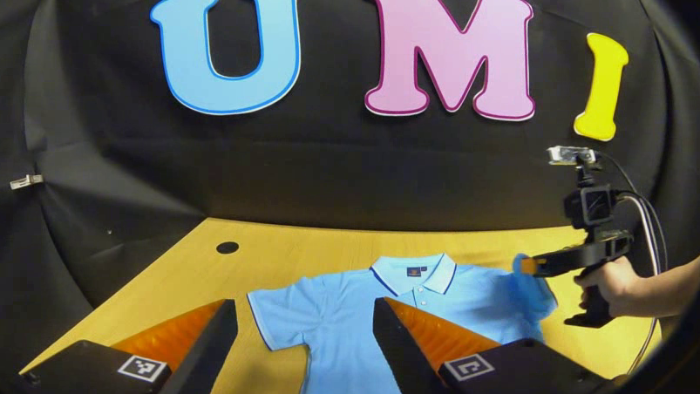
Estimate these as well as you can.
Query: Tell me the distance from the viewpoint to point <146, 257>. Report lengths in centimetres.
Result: It's 62.5 cm away.
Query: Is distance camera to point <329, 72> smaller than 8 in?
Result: No.
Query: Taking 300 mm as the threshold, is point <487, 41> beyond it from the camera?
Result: Yes.
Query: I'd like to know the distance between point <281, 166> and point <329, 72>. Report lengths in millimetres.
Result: Around 232 mm.
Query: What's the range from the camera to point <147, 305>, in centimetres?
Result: Point <147, 305> sits about 36.7 cm away.
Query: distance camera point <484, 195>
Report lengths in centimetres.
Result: I'd estimate 57.7 cm.
